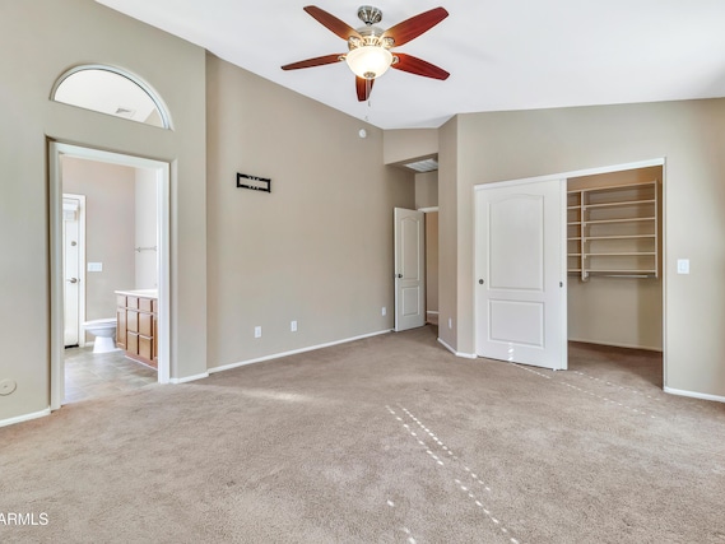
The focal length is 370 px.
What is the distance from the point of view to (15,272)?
2664 millimetres

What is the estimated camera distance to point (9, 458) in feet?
7.12

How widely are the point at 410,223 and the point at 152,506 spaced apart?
5496 mm

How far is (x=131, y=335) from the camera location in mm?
4425

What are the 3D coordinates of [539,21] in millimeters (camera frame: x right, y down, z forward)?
(1256, -1779, 2622)

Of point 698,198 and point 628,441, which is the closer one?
point 628,441

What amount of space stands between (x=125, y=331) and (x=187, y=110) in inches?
110

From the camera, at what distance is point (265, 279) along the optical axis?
14.3ft

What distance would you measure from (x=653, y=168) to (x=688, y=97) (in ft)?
5.62

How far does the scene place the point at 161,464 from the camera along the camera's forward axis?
2.12m

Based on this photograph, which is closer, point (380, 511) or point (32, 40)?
point (380, 511)

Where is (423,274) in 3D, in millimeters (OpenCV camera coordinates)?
(1124, 47, 6803)

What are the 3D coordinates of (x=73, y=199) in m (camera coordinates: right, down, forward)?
(-4.02, -1.01, 5.18)

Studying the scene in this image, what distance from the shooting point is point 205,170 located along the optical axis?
147 inches

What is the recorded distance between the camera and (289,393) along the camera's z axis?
328cm

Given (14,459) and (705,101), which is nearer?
(14,459)

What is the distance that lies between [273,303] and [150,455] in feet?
7.71

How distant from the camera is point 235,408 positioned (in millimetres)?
2937

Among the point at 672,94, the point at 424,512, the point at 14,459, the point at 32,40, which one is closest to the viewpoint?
the point at 424,512

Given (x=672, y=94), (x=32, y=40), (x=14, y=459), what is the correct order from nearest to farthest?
(x=14, y=459), (x=32, y=40), (x=672, y=94)

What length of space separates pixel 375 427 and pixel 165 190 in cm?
281

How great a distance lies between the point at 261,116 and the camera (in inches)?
168

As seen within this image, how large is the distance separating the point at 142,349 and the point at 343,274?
2.63m
